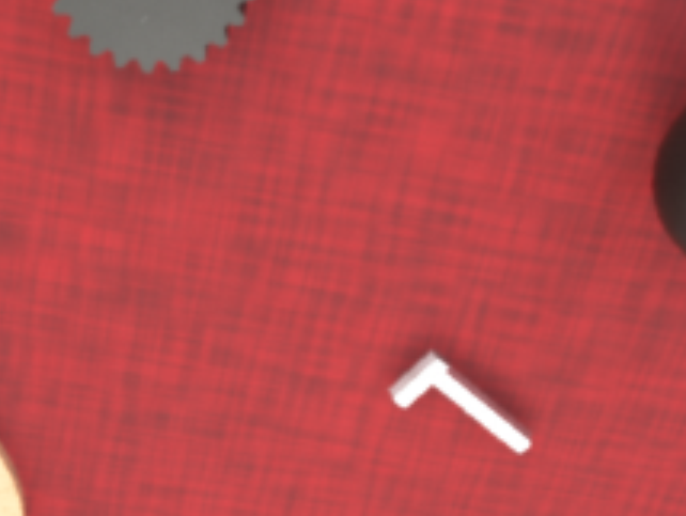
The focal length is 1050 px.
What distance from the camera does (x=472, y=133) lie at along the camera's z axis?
0.233 meters

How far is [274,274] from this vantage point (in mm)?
244

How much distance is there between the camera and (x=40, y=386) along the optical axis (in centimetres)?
25.3

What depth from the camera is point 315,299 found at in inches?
9.76

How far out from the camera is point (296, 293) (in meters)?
0.247

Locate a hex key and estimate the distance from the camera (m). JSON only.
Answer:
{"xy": [463, 399], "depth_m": 0.256}
